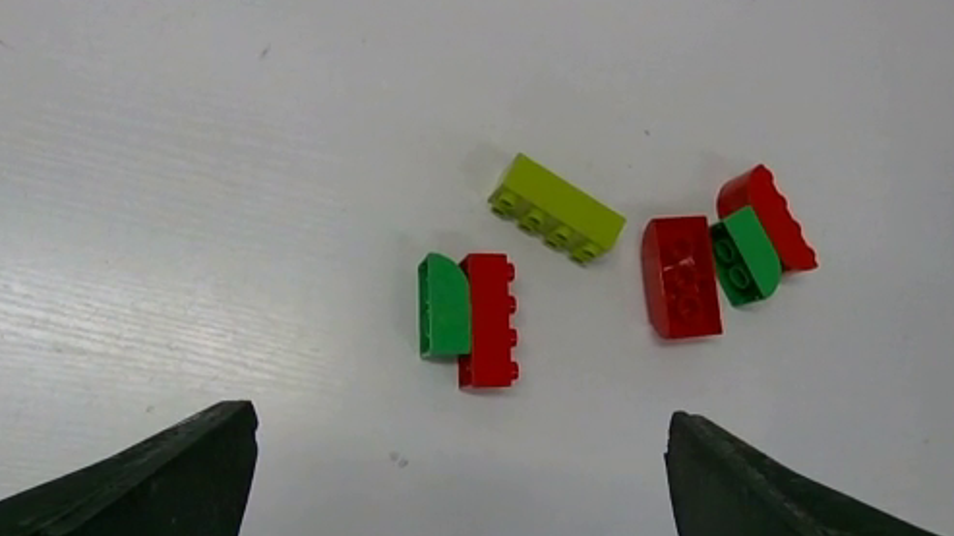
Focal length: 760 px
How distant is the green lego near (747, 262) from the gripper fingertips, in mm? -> 286 mm
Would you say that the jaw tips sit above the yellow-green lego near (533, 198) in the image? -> No
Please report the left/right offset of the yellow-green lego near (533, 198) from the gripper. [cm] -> Right: 2.6 cm
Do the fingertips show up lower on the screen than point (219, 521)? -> No
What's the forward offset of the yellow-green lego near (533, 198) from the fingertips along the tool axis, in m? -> 0.205 m
